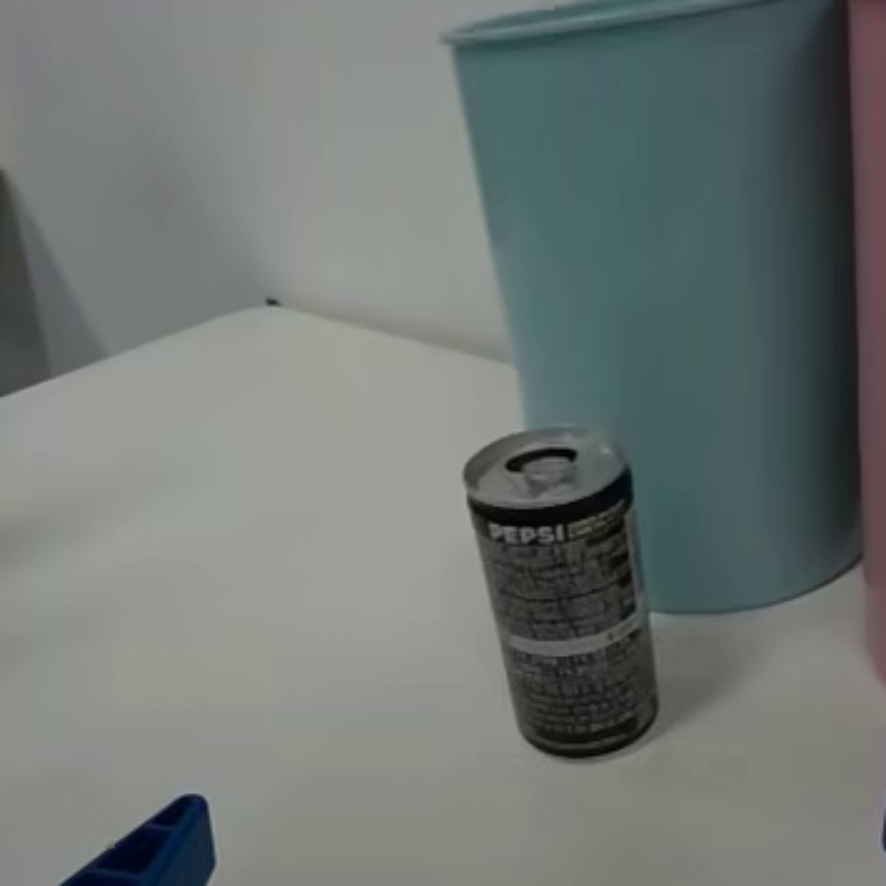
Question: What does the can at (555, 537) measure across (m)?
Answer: Something like 0.047 m.

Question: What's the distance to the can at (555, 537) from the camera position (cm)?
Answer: I'd say 29.0 cm.

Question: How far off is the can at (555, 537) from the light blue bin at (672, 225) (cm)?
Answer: 11.1 cm

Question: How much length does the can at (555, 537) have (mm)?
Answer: My estimate is 110 mm.

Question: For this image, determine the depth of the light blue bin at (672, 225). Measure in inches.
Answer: 12.5 in from the camera.

